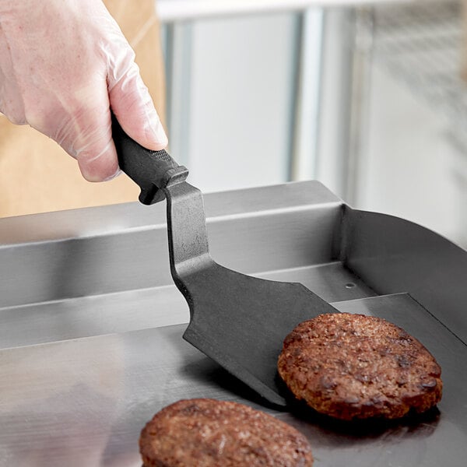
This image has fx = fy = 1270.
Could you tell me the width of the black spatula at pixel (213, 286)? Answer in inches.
About 2.8in.
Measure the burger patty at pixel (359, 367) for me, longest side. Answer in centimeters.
I'd say 9.3cm.
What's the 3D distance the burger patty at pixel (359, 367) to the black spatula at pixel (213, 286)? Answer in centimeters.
approx 11.8cm
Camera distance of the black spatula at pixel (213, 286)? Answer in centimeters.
It's about 79.4cm away.
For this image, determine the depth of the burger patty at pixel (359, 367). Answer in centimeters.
Maybe 72.2cm.
